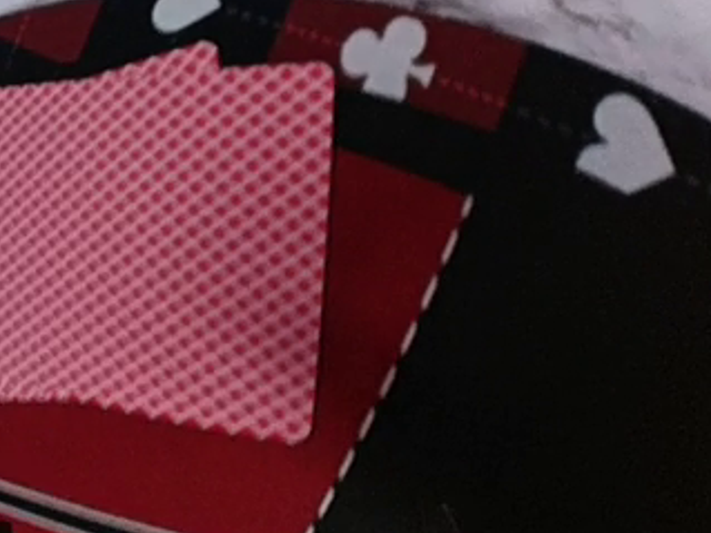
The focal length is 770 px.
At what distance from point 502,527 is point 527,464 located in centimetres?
1.1

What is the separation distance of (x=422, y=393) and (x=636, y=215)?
0.138ft

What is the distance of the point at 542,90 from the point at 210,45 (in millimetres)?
60

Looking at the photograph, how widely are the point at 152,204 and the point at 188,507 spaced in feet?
0.184

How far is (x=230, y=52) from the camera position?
133 millimetres

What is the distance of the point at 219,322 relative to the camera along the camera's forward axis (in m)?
0.132

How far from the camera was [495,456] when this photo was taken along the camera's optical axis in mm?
115

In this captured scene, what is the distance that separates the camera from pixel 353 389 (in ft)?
0.405

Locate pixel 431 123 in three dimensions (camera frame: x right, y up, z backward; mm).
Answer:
(12, 22, -120)

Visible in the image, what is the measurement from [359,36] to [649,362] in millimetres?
69

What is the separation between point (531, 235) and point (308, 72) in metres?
0.046

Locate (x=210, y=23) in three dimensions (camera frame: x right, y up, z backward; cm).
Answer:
(-2.6, 4.5, -13.4)

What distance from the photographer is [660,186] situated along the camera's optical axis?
0.108 metres

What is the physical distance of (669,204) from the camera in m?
0.108

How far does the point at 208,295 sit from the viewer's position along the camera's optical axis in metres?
0.133

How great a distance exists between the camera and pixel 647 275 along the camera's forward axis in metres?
0.108

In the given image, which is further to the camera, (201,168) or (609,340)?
(201,168)

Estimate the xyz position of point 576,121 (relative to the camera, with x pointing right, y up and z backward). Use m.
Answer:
(0.034, 0.021, -0.112)

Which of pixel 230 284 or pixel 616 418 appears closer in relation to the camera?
pixel 616 418

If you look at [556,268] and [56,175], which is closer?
[556,268]

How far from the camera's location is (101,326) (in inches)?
5.55
